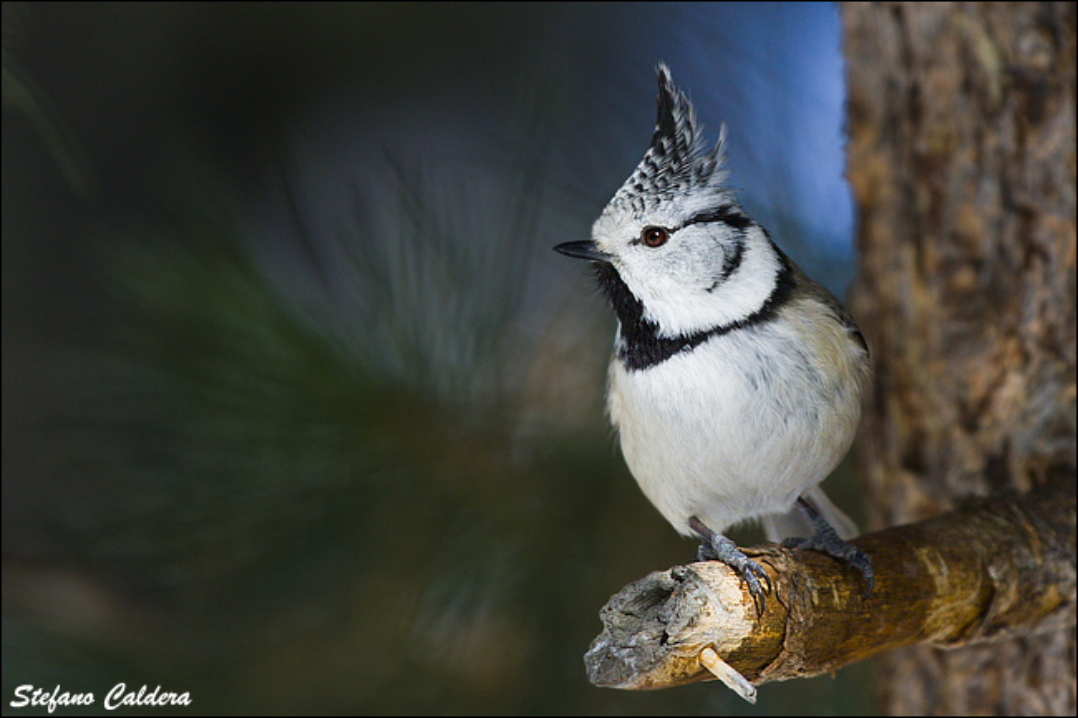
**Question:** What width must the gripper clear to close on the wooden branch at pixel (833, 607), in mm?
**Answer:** 22 mm

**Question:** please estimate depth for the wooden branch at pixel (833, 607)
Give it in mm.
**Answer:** 270 mm

